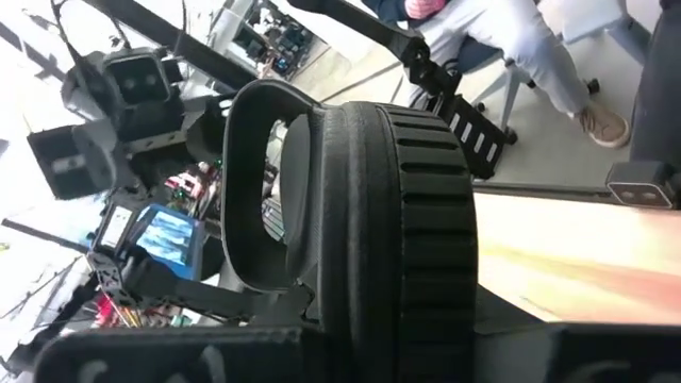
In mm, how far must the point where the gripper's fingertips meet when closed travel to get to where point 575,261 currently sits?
378

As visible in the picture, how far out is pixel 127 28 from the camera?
515mm

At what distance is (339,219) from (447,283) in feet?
0.08

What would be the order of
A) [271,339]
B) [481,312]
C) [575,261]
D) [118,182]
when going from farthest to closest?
1. [575,261]
2. [118,182]
3. [481,312]
4. [271,339]

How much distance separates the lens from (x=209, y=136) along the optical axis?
0.31 m

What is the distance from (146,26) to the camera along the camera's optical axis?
20.49 inches

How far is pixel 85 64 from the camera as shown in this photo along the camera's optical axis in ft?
1.06

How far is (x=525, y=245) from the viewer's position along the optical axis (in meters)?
0.45

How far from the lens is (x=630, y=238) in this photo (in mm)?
351

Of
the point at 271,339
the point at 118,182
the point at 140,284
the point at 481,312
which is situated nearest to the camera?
the point at 271,339

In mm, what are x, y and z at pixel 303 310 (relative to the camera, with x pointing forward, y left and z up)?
(63, 7, -21)

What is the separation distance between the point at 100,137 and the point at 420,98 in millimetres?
689

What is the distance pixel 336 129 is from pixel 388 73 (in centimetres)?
341.2

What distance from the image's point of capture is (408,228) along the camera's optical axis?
6.9 centimetres

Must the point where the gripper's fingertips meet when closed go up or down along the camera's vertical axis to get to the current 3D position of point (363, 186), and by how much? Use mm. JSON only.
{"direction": "up", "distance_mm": 21}

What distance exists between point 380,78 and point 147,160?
333.6 cm

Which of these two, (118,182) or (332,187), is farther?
(118,182)

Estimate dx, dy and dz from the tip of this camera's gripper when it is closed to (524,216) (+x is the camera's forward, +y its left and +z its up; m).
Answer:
(0.359, -0.236, -0.011)

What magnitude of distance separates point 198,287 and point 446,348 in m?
0.61

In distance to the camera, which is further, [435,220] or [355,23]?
[355,23]

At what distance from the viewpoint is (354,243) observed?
0.224 ft

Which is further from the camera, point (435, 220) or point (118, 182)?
point (118, 182)

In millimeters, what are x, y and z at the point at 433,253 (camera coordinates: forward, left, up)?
(67, -18, -12)

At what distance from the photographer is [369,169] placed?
7.3cm

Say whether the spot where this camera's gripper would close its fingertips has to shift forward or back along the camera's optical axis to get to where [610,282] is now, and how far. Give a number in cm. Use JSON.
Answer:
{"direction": "forward", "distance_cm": 23.9}

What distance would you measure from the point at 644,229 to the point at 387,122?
0.40 metres

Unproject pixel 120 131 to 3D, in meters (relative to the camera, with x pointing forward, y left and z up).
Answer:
(0.301, 0.197, 0.056)
